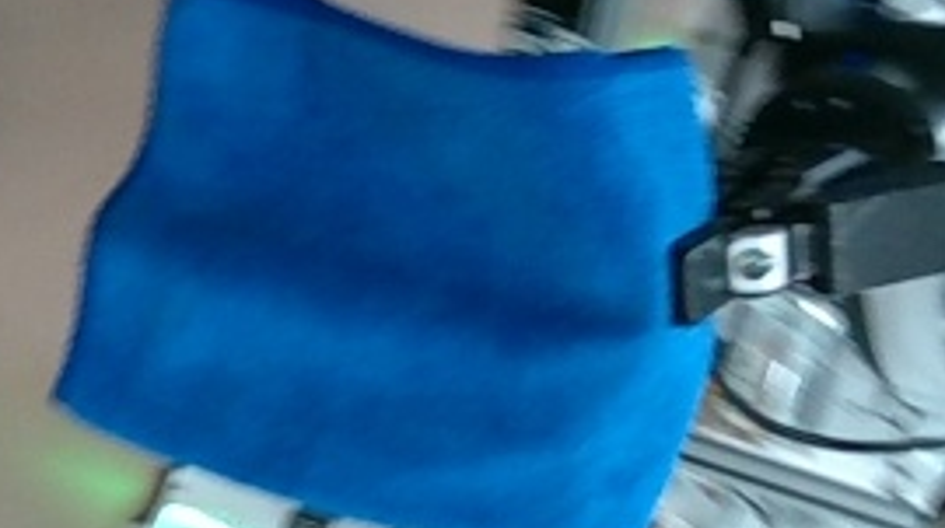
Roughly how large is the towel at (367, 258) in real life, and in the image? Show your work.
Physical size: about 18.0 cm
Edge pixels: (104, 210), (671, 315)
Size in the image = sqrt((671 - 104)^2 + (315 - 210)^2) = 577 px
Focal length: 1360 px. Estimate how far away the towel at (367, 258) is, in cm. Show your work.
Depth = focal length * physical size / size in the image = 1360 * 18.0 / 577 = 42.4 cm
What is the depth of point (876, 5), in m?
0.478
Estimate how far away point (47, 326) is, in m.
0.921
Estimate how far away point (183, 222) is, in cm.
43.0
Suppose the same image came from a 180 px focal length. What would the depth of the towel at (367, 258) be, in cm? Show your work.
Depth = focal length * physical size / size in the image = 180 * 18.0 / 577 = 5.6 cm
